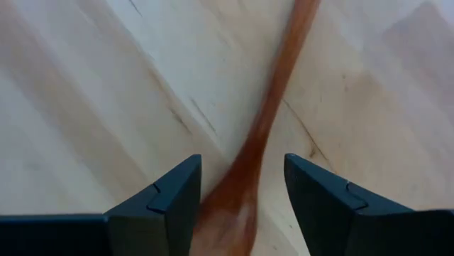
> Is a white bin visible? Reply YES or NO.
NO
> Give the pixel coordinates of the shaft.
(245, 178)
